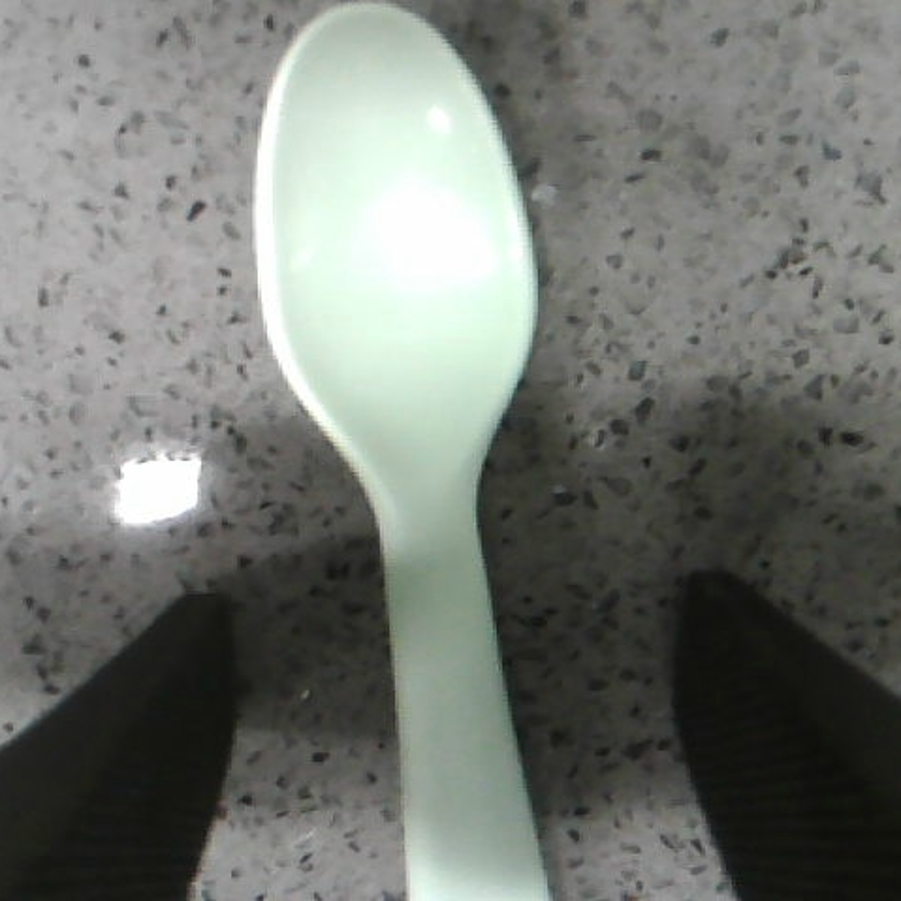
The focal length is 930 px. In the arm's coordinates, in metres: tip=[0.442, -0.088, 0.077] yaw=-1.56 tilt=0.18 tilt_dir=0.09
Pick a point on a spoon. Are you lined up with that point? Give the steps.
Spoon: at (390, 219)
Going straight down, the gripper lands at: (454, 643)
Gap right in the picture ≈ -0.008 m
Gap up in the picture ≈ 0.053 m
Picture right, in the arm's axes = (cos(yaw), sin(yaw)) = (cos(-1.56), sin(-1.56)) = (0.011, -1.000)
Picture up, in the arm's axes = (-sin(yaw), cos(yaw)) = (1.000, 0.011)
Move = gap right · picture right + gap up · picture up = -0.008 · (0.011, -1.000) + 0.053 · (1.000, 0.011) = (0.053, 0.009) m
New position = tip + move = (0.442, -0.088) + (0.053, 0.009) = (0.495, -0.079) m
Distance to move = √(0.053² + 0.009²) = 0.054 m
Lined up (within 0.02 m)? 0.054 ≥ 0.02, so no
